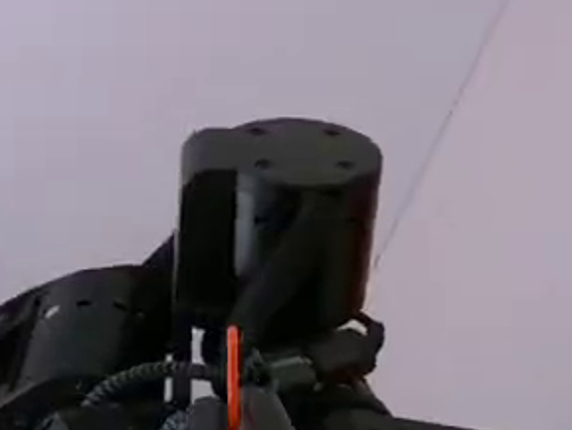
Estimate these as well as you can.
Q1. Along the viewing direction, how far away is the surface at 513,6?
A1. 840 mm or so.

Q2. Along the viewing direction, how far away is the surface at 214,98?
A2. 819 mm or so.

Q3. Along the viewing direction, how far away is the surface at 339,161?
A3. 259 mm or so.

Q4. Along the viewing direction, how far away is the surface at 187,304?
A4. 264 mm or so.

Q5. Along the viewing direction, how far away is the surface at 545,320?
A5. 620 mm or so.

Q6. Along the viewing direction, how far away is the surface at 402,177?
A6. 890 mm or so.

